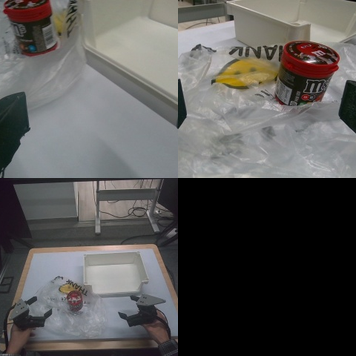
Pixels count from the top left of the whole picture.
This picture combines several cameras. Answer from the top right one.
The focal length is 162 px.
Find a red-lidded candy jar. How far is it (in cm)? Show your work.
Location: (305, 73)
Edges: (279, 69), (330, 79)
Size in the image = √((330 - 279)² + (79 - 69)²) = 52 px
True size ≈ 6.0 cm
Depth = focal length · true size / size in the image = 162 · 6.0 / 52 = 18.7 cm
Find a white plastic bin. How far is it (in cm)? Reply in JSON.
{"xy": [302, 18], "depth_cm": 52.3}
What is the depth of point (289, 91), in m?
0.198
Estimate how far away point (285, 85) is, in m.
0.199
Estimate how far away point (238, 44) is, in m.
0.370
